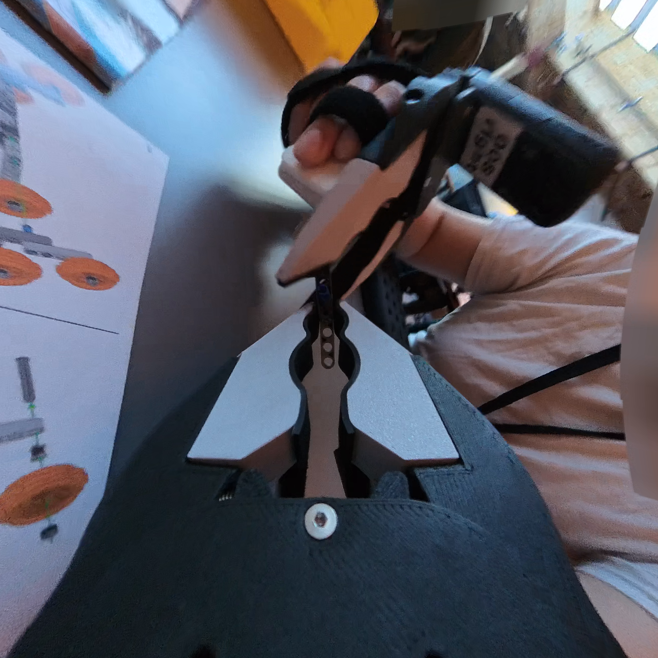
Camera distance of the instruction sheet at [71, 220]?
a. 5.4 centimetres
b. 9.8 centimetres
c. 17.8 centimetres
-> b
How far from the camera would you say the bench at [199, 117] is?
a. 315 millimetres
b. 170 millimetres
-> b
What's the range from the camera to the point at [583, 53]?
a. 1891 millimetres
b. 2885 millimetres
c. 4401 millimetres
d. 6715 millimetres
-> c
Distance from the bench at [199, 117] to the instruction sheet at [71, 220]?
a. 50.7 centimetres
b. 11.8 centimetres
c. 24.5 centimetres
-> b
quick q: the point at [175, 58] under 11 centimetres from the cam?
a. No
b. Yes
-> a
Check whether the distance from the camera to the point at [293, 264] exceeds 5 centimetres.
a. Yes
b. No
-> a
